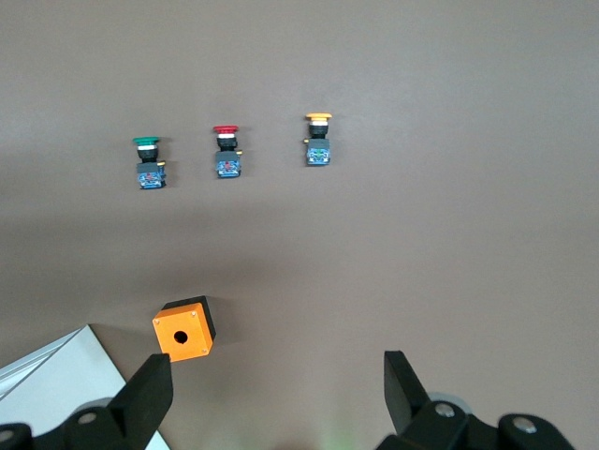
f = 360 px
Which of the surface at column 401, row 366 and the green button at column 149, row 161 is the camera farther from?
green button at column 149, row 161
